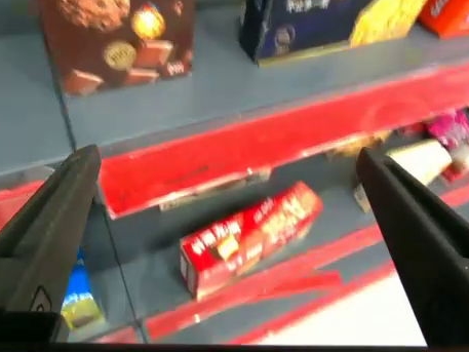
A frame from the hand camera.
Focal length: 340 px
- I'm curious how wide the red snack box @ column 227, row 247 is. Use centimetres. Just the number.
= 7.6
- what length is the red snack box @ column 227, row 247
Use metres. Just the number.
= 0.236
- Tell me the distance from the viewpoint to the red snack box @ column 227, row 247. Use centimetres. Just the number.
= 46.8
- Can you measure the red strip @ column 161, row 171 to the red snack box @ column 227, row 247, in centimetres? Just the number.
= 29.6
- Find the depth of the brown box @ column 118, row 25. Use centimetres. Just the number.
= 18.0
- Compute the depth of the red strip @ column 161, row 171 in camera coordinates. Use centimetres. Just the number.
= 19.8
